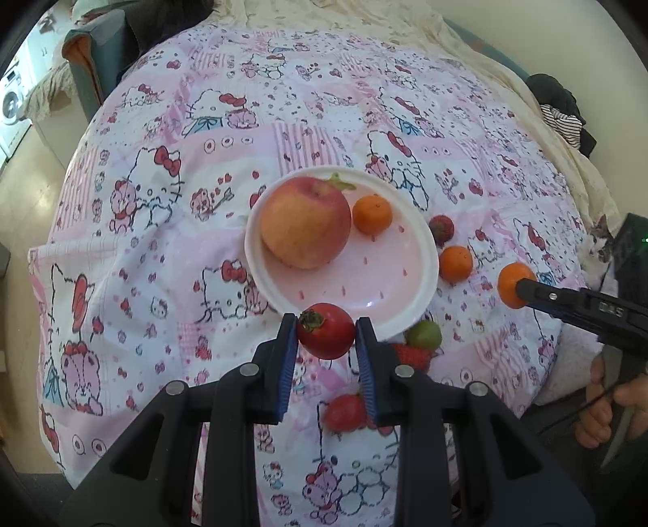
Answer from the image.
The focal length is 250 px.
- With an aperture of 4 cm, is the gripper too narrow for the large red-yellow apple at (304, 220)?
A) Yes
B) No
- A) Yes
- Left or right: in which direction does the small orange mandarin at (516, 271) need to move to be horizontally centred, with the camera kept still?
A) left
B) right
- A) left
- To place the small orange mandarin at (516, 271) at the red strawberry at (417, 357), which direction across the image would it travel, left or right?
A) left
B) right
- A) left
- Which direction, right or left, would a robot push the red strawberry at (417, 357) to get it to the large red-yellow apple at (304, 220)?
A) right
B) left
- B) left
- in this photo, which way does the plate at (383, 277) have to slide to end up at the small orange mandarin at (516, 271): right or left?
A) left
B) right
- B) right
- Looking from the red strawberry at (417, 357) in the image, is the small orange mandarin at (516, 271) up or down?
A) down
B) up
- B) up
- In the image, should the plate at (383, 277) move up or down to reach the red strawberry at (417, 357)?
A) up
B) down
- B) down
